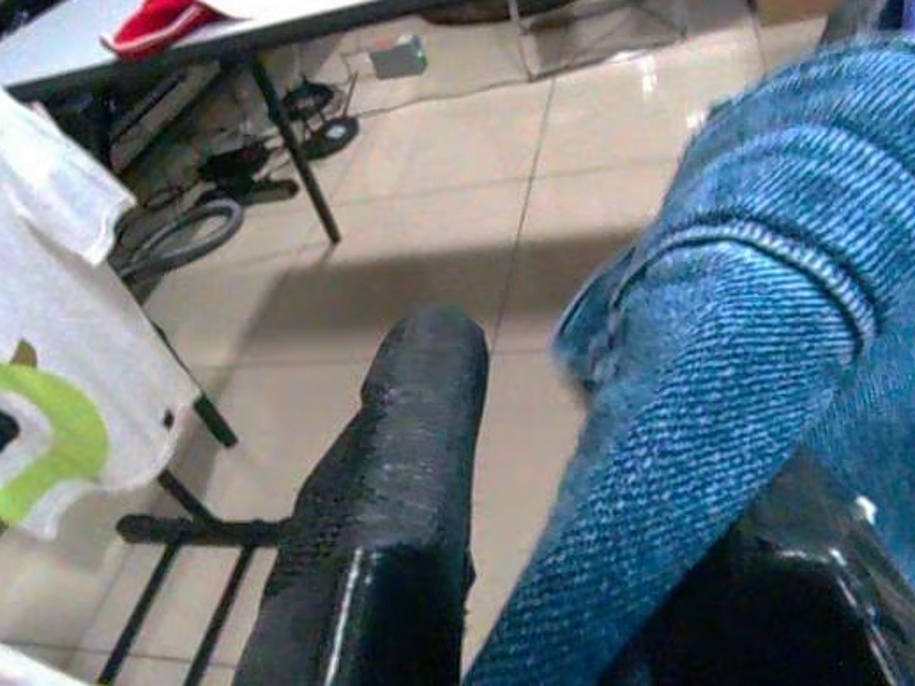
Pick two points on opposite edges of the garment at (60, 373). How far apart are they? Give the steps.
True size ≈ 46.3 cm
Opposite edges: (60, 133), (60, 515)
Size in pixels = 515 − 133 = 382 px
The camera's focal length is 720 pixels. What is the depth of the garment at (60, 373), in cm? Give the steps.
Depth = focal length × true size / size in pixels = 720 × 46.3 / 382 = 87.3 cm
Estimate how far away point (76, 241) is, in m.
0.802
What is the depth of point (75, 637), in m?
0.997
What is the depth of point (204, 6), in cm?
70.5
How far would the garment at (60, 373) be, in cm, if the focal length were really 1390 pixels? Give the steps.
Depth = focal length × true size / size in pixels = 1390 × 46.3 / 382 = 168.5 cm
